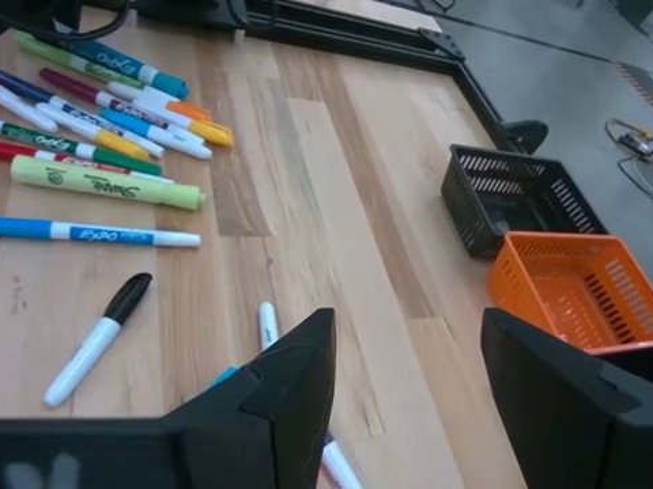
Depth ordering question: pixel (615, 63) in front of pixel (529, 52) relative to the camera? no
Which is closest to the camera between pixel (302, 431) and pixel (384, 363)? It looks like pixel (302, 431) is nearer.
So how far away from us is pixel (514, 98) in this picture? That's 106.2 in.
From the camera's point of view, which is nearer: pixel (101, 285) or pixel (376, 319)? Pixel (101, 285) is closest.
